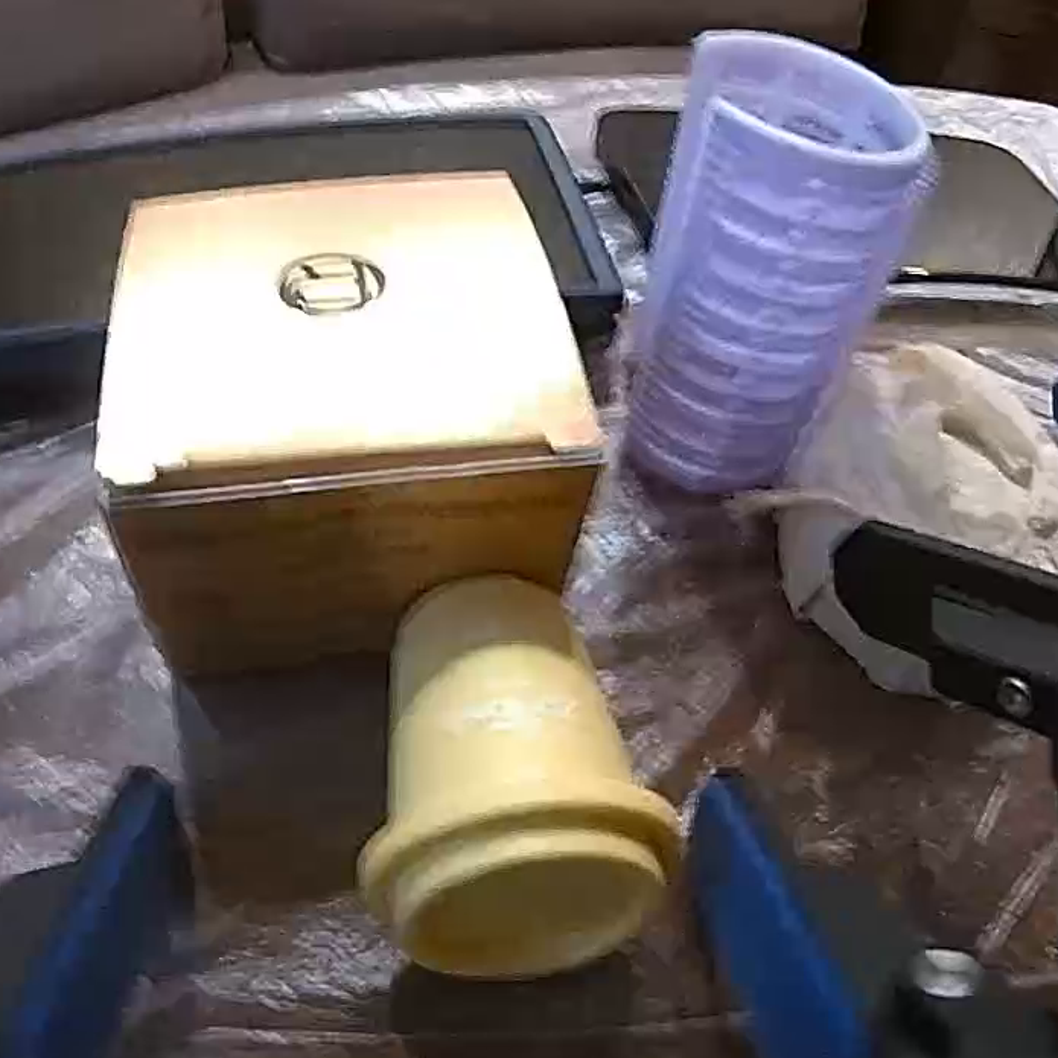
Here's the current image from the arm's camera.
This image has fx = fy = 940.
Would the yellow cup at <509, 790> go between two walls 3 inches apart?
yes

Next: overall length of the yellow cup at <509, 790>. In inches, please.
1.9 inches

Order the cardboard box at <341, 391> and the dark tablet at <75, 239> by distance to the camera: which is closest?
the cardboard box

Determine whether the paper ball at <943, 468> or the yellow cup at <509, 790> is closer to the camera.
the yellow cup

